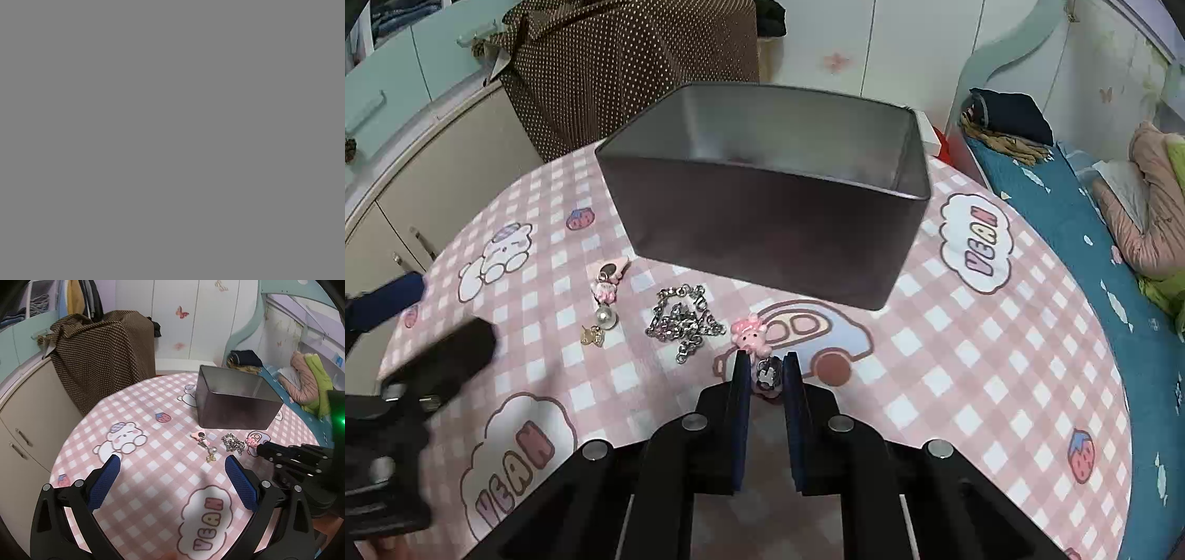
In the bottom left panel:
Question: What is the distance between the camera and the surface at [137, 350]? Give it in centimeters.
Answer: The surface at [137, 350] is at a depth of 59.5 cm.

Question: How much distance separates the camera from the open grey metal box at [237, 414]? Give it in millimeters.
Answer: The open grey metal box at [237, 414] lies at roughly 183 mm from the camera.

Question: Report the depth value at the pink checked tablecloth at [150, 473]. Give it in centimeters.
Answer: The depth of the pink checked tablecloth at [150, 473] is 15.1 cm.

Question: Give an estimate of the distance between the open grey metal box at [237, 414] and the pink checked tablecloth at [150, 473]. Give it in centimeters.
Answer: From the open grey metal box at [237, 414] to the pink checked tablecloth at [150, 473] it is 14.8 cm.

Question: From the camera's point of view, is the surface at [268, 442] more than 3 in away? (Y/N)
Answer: Y

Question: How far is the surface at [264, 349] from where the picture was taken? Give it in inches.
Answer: From where the picture was taken, the surface at [264, 349] is about 44.2 in away.

